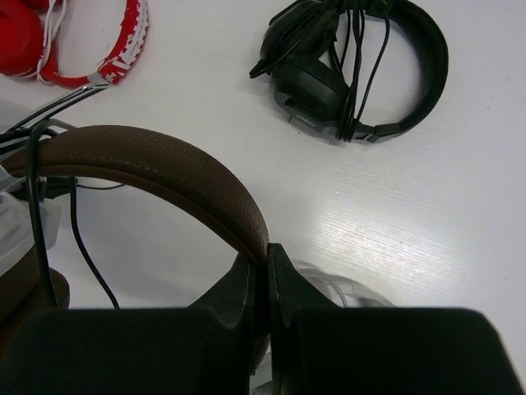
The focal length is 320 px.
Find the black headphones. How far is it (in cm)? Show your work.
Location: (311, 90)
Endpoints: (251, 71), (447, 71)
Apparent size = 447 - 251 = 196 px
True size ≈ 20.1 cm
Depth = focal length · true size / apparent size = 320 · 20.1 / 196 = 32.8 cm
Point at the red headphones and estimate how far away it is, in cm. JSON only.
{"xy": [20, 26], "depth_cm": 36.6}
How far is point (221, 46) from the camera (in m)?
0.392
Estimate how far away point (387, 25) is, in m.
0.369
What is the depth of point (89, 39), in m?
0.409
